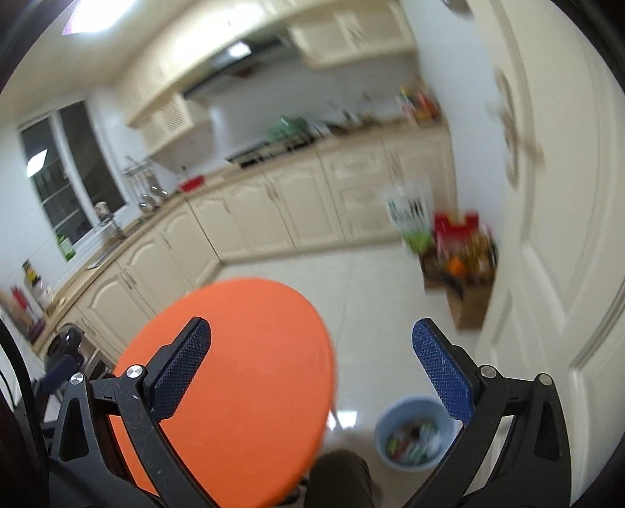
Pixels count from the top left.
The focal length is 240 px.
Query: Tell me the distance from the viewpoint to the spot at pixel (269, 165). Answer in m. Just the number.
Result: 1.53
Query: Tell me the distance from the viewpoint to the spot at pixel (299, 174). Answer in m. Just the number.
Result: 1.52
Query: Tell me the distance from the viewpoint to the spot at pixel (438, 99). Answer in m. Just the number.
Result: 1.10
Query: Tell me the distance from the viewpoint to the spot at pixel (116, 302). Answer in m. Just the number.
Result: 1.15
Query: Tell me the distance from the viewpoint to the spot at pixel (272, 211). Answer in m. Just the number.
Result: 1.73
